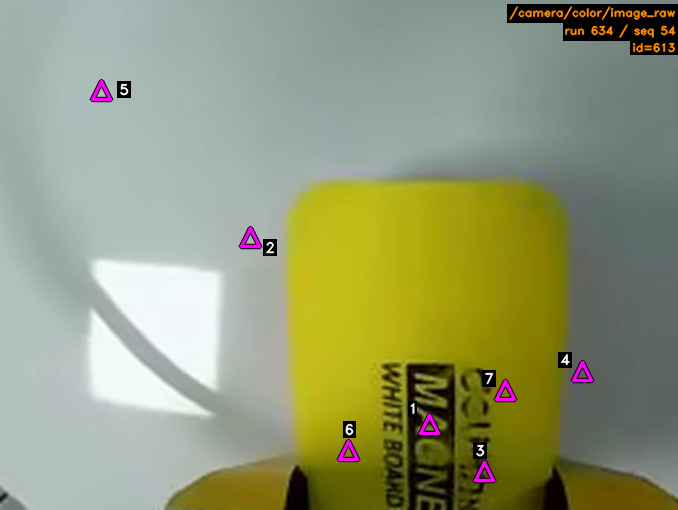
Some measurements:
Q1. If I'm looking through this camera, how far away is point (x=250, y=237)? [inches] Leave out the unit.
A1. 5.8

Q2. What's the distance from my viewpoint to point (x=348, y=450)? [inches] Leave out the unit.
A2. 3.6

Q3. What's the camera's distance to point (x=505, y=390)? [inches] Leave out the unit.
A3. 3.4

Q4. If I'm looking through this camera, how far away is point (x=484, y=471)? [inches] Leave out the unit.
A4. 3.5

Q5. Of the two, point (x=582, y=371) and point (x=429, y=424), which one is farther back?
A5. point (x=582, y=371)

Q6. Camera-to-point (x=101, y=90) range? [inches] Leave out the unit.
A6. 5.9

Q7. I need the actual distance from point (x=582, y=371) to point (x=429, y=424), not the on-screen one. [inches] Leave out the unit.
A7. 2.8

